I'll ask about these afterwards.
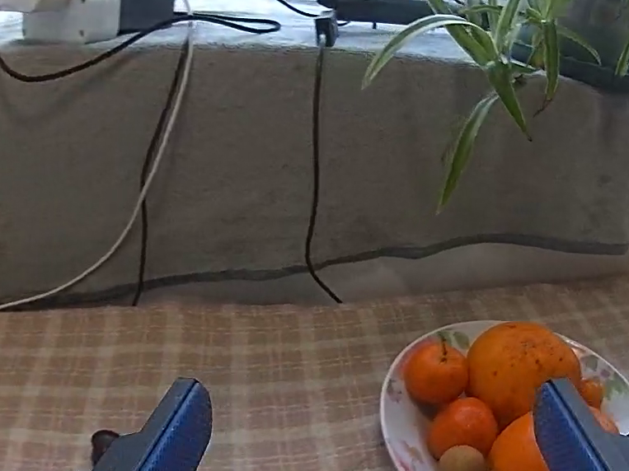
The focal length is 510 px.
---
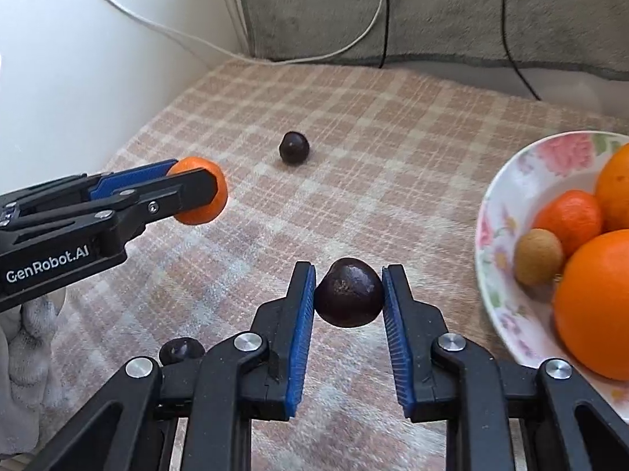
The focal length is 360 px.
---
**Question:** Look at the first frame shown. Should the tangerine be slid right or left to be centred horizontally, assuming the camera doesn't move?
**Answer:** left

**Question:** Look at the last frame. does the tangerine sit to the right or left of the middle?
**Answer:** right

